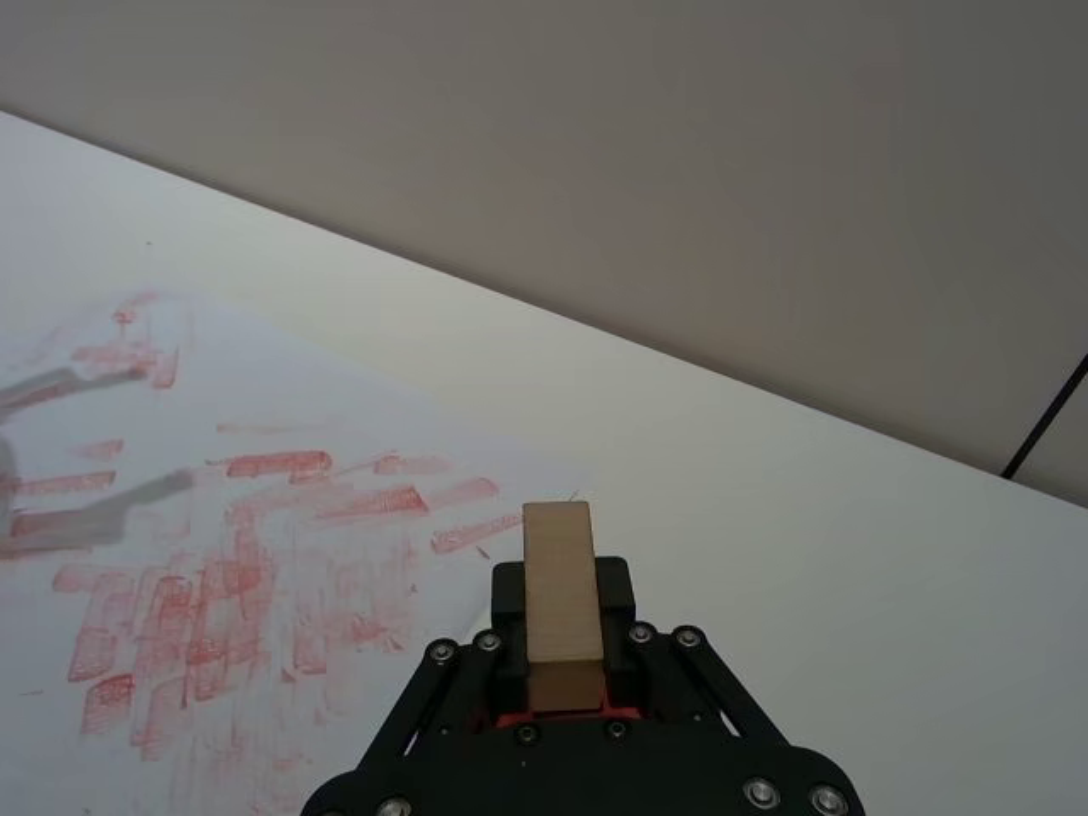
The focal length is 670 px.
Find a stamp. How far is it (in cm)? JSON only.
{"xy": [561, 587], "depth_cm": 15.4}
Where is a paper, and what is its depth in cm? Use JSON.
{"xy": [257, 563], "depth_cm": 23.8}
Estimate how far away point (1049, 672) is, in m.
0.243
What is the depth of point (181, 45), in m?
0.449
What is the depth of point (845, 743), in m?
0.212
